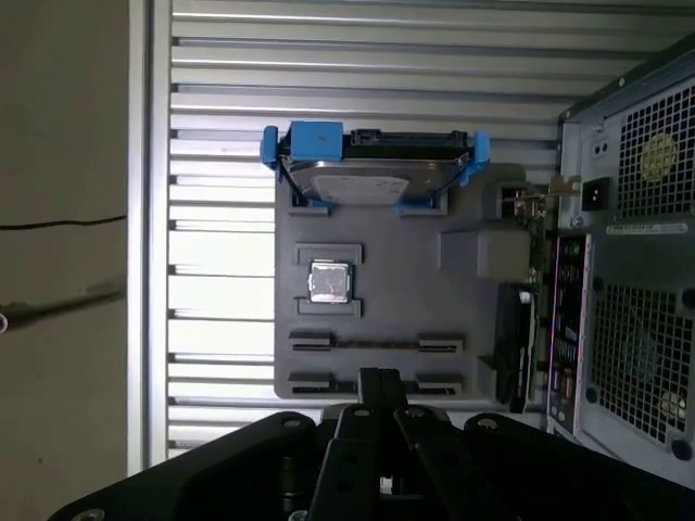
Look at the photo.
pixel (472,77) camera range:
37.2 cm
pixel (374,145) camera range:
22.2 cm
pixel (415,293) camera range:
37.2 cm
